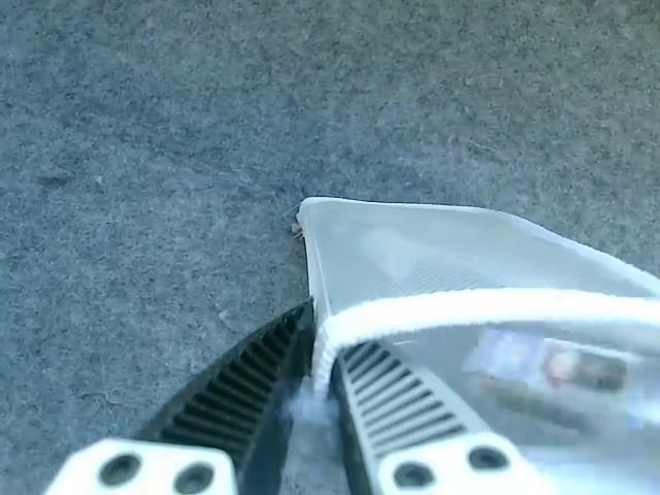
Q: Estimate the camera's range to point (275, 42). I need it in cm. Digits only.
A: 31.8
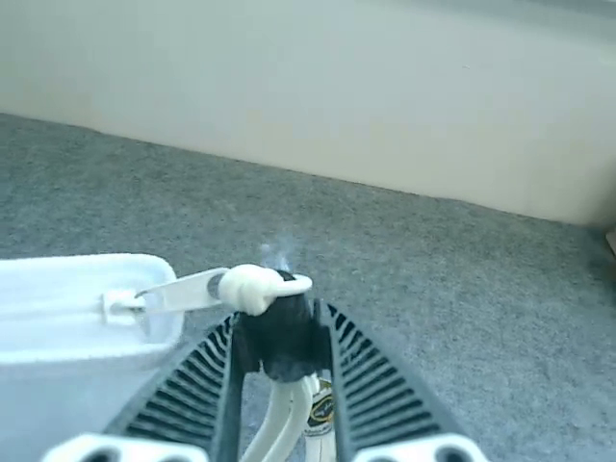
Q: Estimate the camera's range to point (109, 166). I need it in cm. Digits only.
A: 49.8
